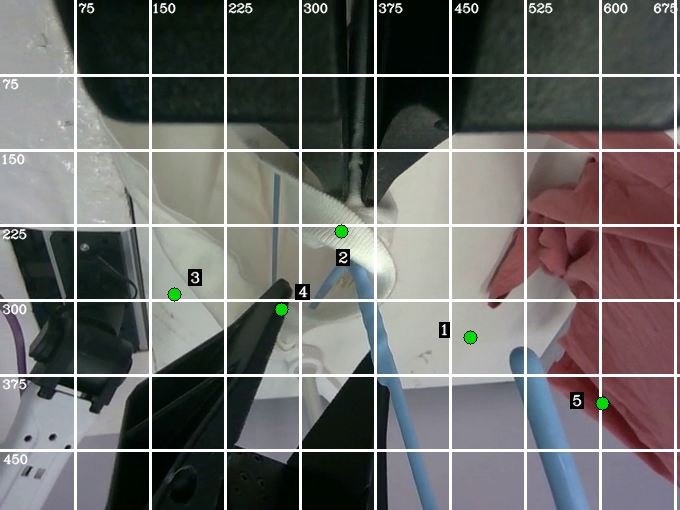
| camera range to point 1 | 0.724 m |
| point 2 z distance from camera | 0.127 m |
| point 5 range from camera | 0.576 m |
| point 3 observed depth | 0.543 m |
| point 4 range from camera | 0.162 m |
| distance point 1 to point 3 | 0.492 m |
